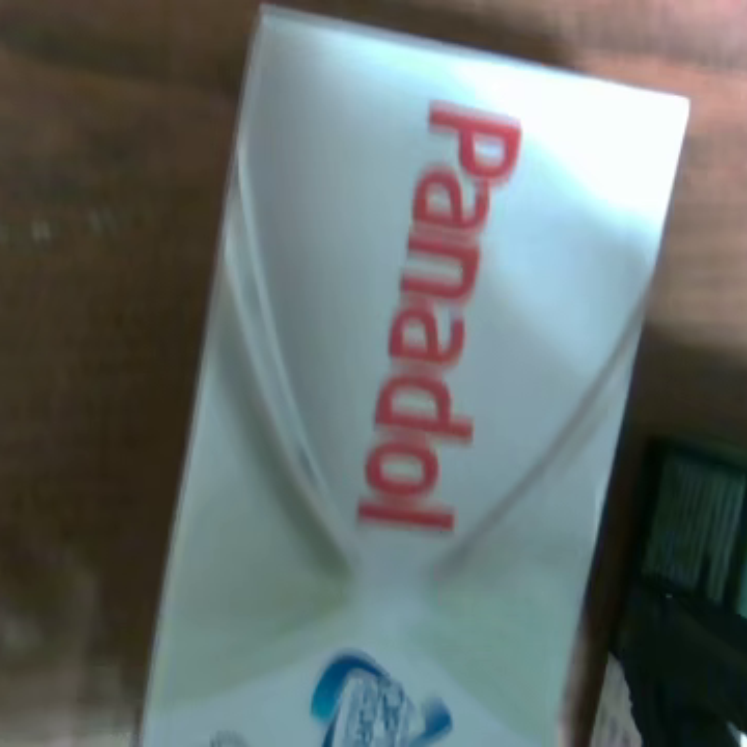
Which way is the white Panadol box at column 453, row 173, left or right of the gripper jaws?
Right.

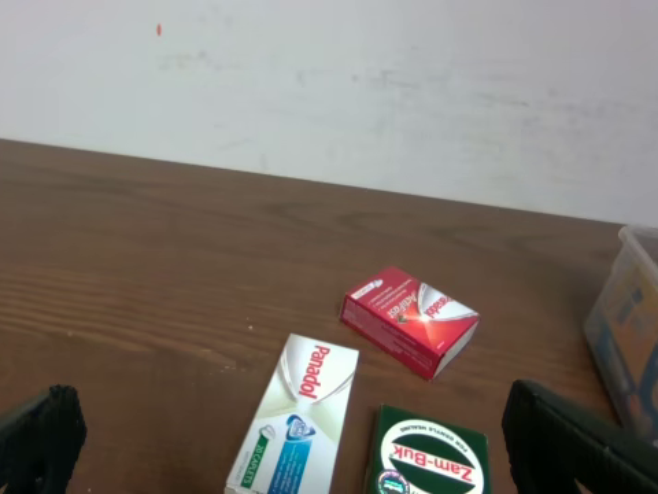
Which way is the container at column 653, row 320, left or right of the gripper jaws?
Right.

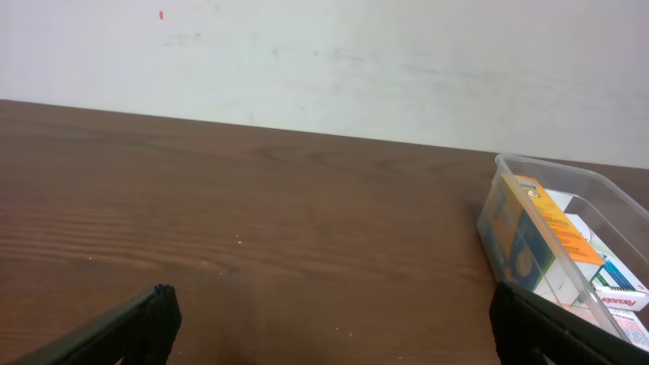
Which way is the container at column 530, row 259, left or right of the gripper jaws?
Right.

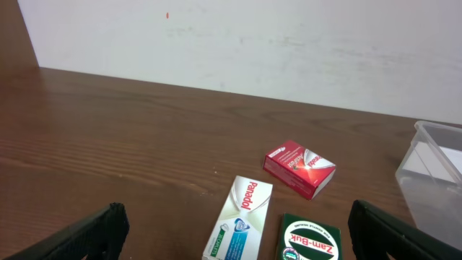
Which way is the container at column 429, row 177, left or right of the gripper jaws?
Right.

